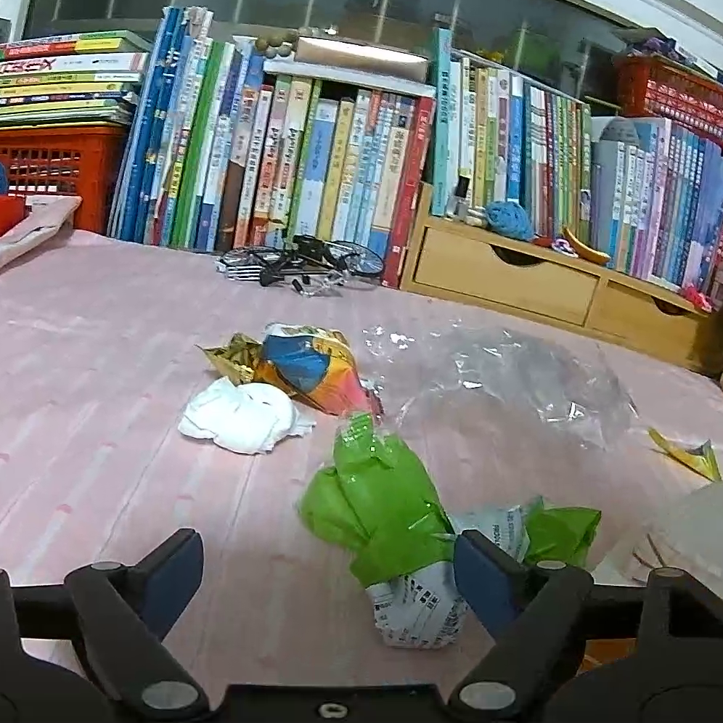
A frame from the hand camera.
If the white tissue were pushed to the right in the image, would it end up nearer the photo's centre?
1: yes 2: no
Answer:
1
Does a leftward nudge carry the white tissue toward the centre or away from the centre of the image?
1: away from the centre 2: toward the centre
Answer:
1
